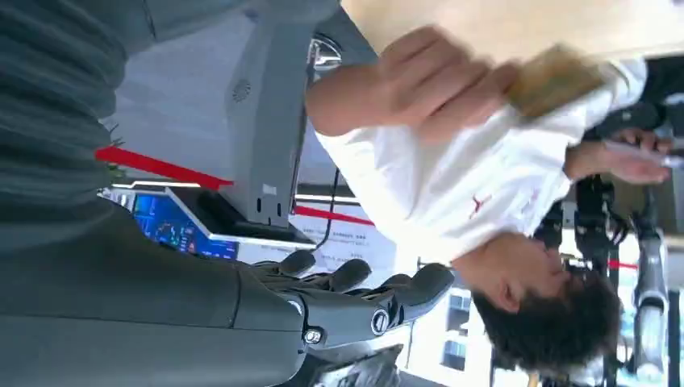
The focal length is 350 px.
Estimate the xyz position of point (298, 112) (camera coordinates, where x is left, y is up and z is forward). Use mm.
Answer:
(172, 322, 1347)

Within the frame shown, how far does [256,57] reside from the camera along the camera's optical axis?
1.231 m

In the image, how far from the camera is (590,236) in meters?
1.580

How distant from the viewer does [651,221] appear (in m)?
1.562

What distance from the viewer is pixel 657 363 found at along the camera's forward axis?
137.0 centimetres

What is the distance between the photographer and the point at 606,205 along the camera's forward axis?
161.7 centimetres

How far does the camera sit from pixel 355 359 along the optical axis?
2.648 metres

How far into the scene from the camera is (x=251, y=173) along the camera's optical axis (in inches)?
43.92

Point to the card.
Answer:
(553, 76)

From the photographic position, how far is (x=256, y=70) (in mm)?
1214
